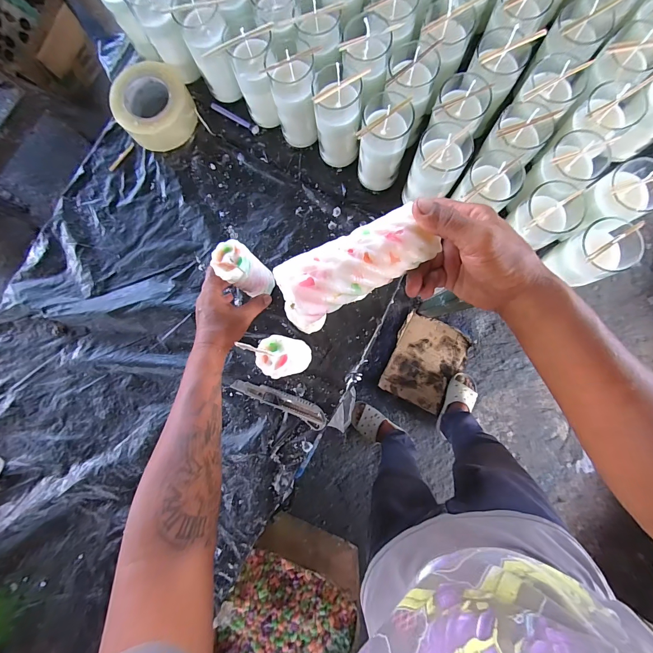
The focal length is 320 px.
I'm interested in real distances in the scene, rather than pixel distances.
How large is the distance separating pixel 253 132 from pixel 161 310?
1.137 feet

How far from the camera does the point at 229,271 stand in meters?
0.426

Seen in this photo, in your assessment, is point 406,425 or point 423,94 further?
point 406,425

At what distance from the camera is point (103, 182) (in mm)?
583

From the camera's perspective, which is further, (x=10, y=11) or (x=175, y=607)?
(x=10, y=11)

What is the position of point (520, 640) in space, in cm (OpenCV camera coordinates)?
(14.0, 22.7, 23.4)

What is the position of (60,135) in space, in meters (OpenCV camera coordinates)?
(-1.184, -0.850, 1.441)

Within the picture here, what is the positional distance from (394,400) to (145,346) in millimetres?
917

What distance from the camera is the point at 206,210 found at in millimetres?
567

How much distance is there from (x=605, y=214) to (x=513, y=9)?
0.995 feet

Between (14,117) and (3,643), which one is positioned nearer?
(3,643)

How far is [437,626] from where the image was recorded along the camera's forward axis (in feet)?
0.865

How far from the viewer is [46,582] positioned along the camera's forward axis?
53.4 centimetres

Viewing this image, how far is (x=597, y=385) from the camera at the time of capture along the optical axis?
0.822ft

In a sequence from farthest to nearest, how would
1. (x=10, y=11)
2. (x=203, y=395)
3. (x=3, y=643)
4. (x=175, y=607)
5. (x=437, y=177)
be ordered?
1. (x=10, y=11)
2. (x=3, y=643)
3. (x=437, y=177)
4. (x=203, y=395)
5. (x=175, y=607)

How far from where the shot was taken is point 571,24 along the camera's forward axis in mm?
424

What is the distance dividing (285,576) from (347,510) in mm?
293

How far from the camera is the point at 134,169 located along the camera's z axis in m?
0.581

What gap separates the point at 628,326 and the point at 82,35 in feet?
7.861

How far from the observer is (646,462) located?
24.3 cm

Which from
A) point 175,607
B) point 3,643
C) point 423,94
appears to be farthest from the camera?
point 3,643

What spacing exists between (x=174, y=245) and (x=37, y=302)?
0.818 ft

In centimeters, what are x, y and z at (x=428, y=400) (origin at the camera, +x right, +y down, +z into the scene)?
(38.1, 27.6, 121.2)
